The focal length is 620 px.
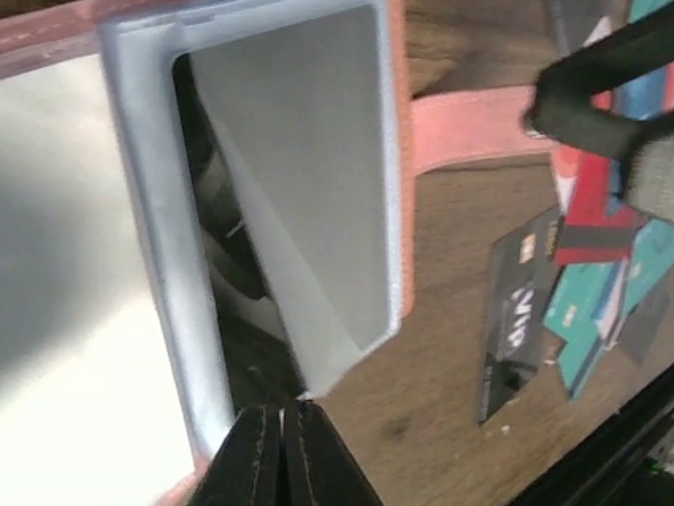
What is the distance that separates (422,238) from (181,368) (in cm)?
9.5

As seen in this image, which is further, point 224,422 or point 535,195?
point 535,195

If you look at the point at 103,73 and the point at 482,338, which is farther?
the point at 482,338

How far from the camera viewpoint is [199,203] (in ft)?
0.369

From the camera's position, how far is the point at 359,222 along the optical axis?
0.491 ft

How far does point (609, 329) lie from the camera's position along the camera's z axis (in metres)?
0.366

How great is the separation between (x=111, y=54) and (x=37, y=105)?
0.014 meters

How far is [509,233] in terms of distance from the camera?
237 millimetres

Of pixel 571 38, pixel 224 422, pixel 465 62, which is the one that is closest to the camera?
pixel 224 422

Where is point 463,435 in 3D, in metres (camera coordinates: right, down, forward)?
(0.051, 0.074, 0.263)

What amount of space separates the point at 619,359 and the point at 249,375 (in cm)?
33.2

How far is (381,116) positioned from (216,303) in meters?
0.058

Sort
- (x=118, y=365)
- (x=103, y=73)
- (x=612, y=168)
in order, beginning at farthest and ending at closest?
1. (x=612, y=168)
2. (x=118, y=365)
3. (x=103, y=73)

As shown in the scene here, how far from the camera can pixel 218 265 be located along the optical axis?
0.121 metres

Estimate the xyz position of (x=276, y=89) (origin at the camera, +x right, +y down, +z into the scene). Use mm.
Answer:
(-12, -31, 117)

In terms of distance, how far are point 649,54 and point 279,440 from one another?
0.121 metres

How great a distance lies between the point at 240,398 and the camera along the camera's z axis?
0.138m

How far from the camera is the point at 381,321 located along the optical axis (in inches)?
6.67

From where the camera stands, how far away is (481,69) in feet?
0.622

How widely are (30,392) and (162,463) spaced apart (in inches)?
1.49

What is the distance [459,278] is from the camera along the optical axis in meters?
0.219

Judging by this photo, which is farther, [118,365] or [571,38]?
[571,38]

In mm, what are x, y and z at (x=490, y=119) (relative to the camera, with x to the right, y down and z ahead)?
(49, -43, 202)
